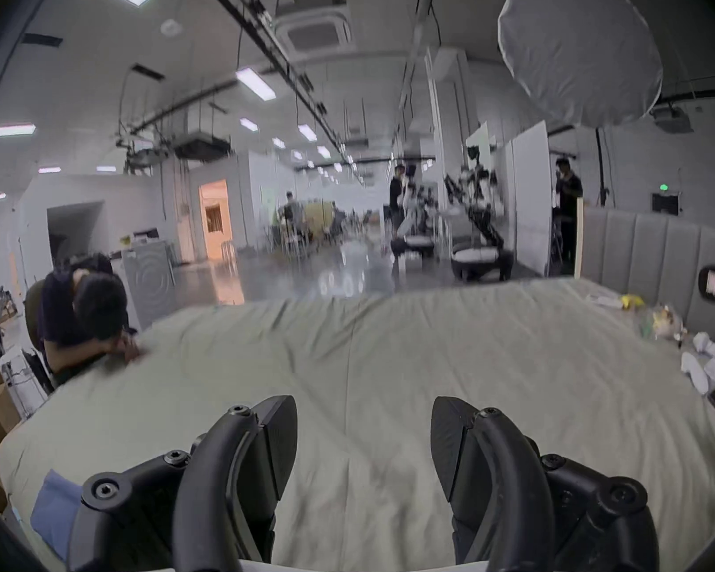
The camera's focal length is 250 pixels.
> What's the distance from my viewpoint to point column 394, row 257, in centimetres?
404.8 cm
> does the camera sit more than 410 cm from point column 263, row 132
Yes
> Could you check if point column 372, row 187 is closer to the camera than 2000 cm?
Yes
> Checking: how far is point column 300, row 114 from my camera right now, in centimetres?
604.8 cm
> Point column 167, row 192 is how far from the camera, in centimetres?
559.5 cm
